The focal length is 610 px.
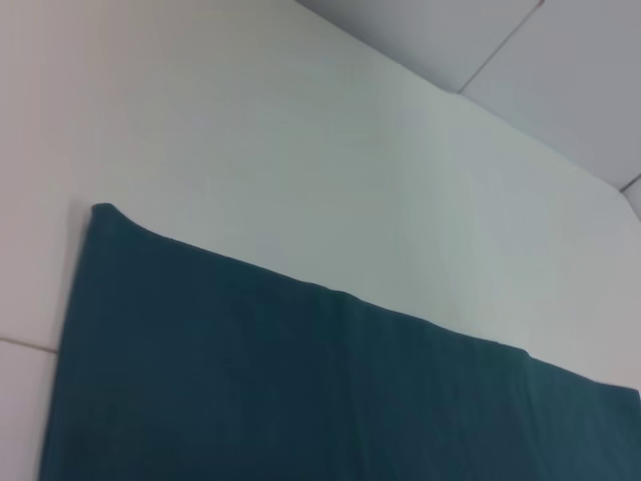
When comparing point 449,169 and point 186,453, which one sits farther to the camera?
point 449,169

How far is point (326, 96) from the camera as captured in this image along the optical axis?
62.3cm

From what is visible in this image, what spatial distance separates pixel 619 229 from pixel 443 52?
36.1 centimetres

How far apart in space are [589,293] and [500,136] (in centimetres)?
26.0

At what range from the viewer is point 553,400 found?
1.649ft

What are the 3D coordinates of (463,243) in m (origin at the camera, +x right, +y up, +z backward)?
(0.144, 0.002, -0.591)

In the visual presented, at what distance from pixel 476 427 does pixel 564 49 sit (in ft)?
1.924

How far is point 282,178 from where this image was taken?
48.9 cm

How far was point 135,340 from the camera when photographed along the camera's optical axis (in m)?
0.317

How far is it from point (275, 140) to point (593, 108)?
0.578 metres

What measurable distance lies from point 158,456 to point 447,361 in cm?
24.0

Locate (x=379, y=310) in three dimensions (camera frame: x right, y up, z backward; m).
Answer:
(0.048, -0.048, -0.449)

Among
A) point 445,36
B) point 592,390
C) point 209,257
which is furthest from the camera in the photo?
point 445,36

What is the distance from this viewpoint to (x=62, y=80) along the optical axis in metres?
0.415

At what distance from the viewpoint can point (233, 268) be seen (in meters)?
0.391

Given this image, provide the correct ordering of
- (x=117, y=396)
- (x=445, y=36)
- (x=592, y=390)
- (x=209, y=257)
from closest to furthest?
(x=117, y=396)
(x=209, y=257)
(x=592, y=390)
(x=445, y=36)

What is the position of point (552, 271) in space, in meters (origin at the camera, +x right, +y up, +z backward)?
(0.258, -0.029, -0.665)

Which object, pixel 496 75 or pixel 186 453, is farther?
pixel 496 75

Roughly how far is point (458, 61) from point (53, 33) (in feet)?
1.745

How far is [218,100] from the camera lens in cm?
50.8

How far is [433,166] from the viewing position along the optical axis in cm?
66.1

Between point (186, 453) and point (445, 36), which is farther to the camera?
point (445, 36)

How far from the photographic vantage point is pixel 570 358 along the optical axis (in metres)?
0.567
